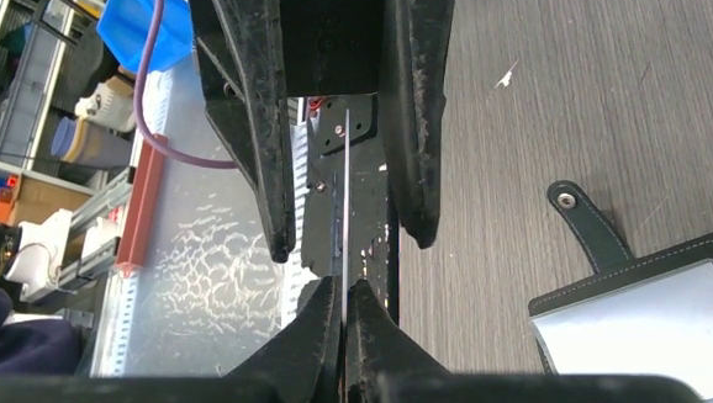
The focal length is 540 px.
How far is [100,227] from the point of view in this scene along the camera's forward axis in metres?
0.867

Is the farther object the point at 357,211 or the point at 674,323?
the point at 357,211

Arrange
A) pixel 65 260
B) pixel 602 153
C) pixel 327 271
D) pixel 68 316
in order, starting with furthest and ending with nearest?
1. pixel 68 316
2. pixel 65 260
3. pixel 327 271
4. pixel 602 153

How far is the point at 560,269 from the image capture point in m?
0.305

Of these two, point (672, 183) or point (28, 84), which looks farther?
point (28, 84)

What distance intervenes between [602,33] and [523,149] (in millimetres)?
84

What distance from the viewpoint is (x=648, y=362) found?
248 mm

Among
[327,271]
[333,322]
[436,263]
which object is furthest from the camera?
[327,271]

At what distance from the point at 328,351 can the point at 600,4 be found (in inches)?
13.08

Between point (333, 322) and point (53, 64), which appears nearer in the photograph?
point (333, 322)

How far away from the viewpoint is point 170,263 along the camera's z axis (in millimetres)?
667

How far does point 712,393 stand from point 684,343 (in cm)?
2.4

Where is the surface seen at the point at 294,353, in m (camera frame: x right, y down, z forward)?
(-0.010, 0.025, 0.088)

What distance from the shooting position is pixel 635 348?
254 mm

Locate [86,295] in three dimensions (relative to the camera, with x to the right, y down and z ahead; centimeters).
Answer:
(-46.9, 16.4, 91.6)

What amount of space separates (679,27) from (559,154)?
9.2cm

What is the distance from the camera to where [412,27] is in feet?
0.419

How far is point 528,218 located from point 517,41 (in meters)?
0.133

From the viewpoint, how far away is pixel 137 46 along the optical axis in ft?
2.736

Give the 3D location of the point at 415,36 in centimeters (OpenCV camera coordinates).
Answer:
(1.4, -3.9, 12.7)

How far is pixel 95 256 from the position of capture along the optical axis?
2.719 feet

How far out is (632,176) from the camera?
292 mm

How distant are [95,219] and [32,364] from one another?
0.288m
